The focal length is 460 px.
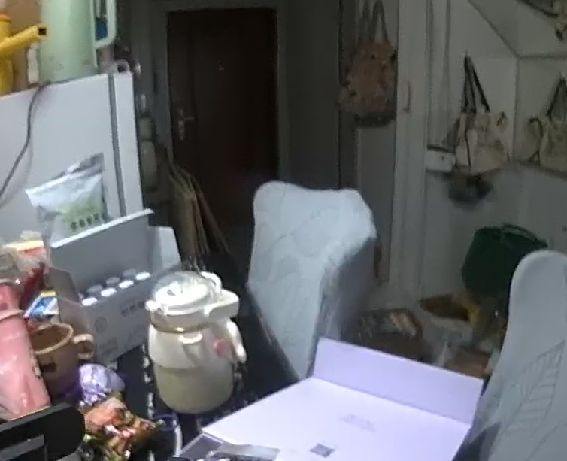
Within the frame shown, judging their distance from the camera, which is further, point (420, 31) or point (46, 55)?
point (420, 31)

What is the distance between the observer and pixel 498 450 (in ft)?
1.539

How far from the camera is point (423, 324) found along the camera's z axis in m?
1.953

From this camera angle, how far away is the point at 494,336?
6.081 feet

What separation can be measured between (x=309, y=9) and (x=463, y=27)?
5.783ft

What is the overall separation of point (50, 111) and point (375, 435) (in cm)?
94.4

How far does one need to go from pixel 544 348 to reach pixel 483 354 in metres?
1.419

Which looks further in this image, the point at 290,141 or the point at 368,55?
the point at 290,141

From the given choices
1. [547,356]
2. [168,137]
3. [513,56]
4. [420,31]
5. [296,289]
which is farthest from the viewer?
[168,137]

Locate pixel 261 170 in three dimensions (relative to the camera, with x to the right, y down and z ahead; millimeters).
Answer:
(-193, -524, 3992)

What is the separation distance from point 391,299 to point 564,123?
4.297ft

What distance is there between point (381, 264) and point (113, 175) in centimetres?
149.7

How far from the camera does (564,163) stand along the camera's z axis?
6.751ft

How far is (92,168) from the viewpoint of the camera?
0.765m

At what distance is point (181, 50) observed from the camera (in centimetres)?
358.0

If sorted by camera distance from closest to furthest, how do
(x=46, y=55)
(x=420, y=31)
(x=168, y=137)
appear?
(x=46, y=55), (x=420, y=31), (x=168, y=137)

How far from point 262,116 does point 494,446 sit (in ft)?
11.972

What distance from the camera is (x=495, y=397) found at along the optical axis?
1.657ft

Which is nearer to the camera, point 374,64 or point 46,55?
point 46,55

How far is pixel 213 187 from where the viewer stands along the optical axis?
392.0 cm

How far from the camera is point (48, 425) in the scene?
0.127 metres

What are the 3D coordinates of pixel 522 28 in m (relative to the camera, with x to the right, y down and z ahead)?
(1.103, -1.061, 1.906)

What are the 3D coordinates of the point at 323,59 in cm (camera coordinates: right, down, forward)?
(26.4, -126.6, 322.1)
